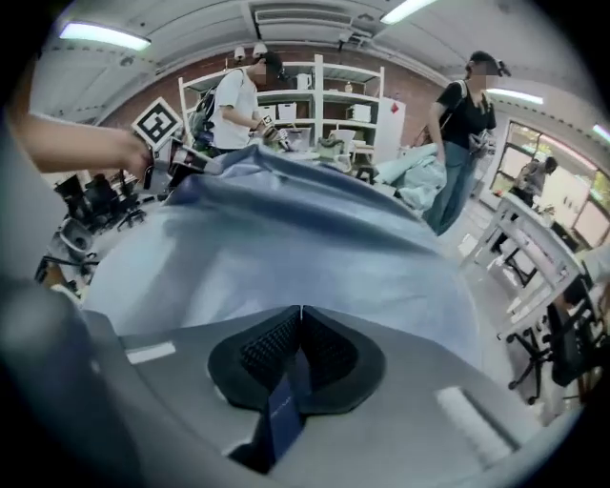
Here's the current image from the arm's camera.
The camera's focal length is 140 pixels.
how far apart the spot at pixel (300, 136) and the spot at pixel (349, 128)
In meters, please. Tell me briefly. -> Straight line: 0.95m.
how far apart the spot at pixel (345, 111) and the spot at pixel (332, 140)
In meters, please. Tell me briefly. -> Straight line: 0.96m.
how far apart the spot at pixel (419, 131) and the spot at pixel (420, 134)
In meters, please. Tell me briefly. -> Straight line: 0.10m.
